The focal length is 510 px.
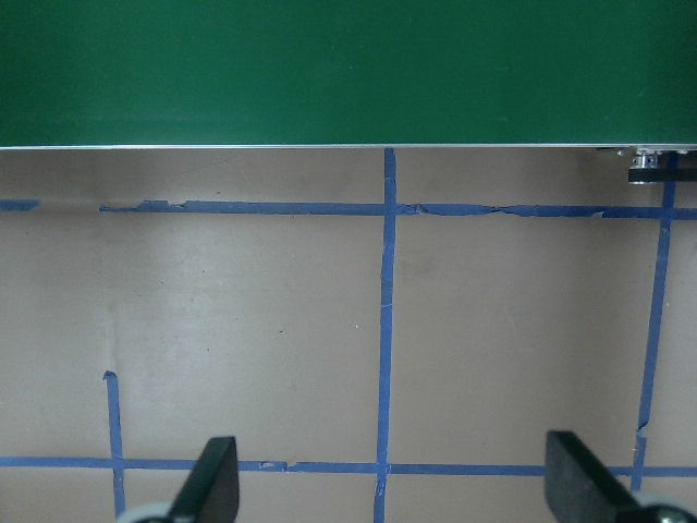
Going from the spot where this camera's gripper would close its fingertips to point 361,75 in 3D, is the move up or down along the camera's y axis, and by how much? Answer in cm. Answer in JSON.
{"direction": "up", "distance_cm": 18.6}

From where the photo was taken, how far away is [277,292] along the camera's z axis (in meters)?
0.444

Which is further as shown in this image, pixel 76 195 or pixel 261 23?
pixel 76 195

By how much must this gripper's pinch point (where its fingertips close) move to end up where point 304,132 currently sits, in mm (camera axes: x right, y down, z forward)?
(-44, -148, 194)

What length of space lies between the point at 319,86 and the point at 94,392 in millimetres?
338

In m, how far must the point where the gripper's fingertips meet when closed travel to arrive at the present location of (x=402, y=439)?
0.323

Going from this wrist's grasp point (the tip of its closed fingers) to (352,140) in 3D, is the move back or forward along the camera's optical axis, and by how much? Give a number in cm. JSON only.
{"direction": "forward", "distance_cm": 19.4}

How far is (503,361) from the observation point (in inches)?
17.81

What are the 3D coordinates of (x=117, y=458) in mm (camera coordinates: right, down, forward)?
(-217, 182, 468)

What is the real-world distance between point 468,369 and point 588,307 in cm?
11.8

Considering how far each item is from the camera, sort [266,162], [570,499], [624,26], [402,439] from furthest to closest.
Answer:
[402,439], [266,162], [624,26], [570,499]

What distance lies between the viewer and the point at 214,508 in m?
0.120

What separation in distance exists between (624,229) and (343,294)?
24.8cm

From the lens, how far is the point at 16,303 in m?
0.447

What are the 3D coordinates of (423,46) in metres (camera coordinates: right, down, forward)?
(0.050, -0.148, 0.347)

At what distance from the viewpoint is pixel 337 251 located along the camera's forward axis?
439 millimetres

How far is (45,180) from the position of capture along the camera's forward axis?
431mm

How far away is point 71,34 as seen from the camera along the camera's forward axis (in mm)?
347

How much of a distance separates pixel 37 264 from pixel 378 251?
298mm

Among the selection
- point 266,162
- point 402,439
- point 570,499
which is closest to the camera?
point 570,499

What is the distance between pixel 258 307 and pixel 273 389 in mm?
77

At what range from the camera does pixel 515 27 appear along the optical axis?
345mm

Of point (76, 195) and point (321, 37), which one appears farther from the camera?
point (76, 195)

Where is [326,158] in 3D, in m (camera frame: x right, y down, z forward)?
(-0.021, -0.087, 0.427)

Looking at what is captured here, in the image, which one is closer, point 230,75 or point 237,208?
point 230,75

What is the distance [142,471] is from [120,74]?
0.348m

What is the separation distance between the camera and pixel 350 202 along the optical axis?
43.2cm
